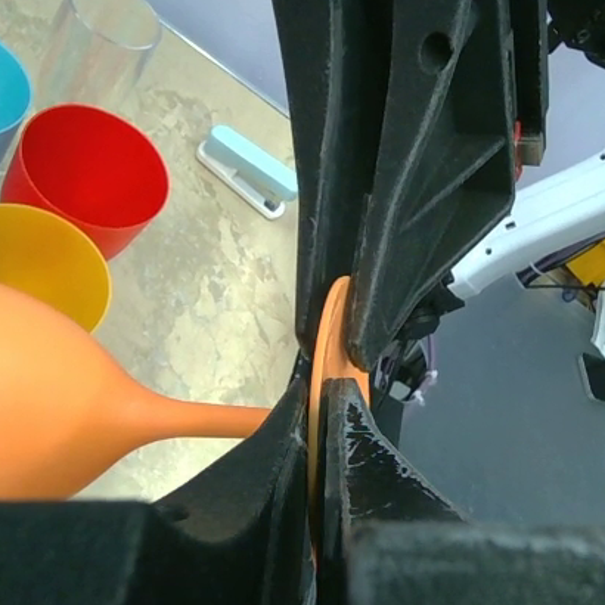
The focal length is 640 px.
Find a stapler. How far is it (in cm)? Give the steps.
Pixel: (233, 157)
Edge pixels: (206, 138), (288, 200)
Apparent span = sqrt((288 - 206)**2 + (200 - 138)**2) = 103 px
Actual span ~ 9.8 cm
Depth = focal length * actual span / apparent span = 640 * 9.8 / 103 = 60.9 cm
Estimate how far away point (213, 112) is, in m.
0.680
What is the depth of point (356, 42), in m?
0.164
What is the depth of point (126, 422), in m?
0.160
